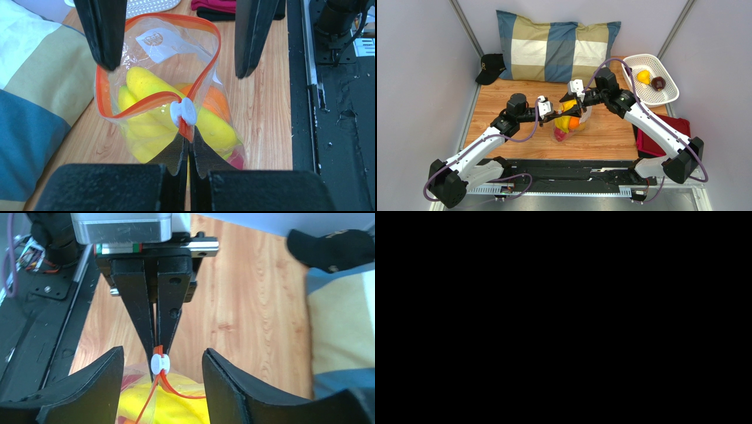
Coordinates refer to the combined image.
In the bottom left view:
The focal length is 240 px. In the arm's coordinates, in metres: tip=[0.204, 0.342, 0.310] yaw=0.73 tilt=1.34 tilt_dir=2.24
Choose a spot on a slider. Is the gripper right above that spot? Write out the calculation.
Slider: at (160, 363)
Where the gripper would land: (125, 409)
Gap right in the picture ≈ 0.007 m
Gap up in the picture ≈ 0.007 m
Picture right, in the arm's axes = (cos(yaw), sin(yaw)) = (cos(0.73), sin(0.73)) = (0.745, 0.667)
Picture up, in the arm's axes = (-sin(yaw), cos(yaw)) = (-0.667, 0.745)
Move = gap right × picture right + gap up × picture up = 0.007 × (0.745, 0.667) + 0.007 × (-0.667, 0.745) = (0.001, 0.010) m
Goal = tip + move = (0.204, 0.342) + (0.001, 0.010) = (0.205, 0.352) m
Distance to move = √(0.001² + 0.010²) = 0.010 m
Lined up (within 0.02 m)? 0.010 < 0.02, so yes
